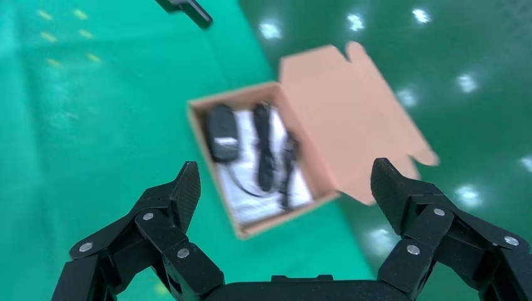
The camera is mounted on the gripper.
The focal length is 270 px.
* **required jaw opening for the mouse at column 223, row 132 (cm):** 5.6
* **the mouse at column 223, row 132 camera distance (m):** 0.470
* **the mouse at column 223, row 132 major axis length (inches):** 4.2
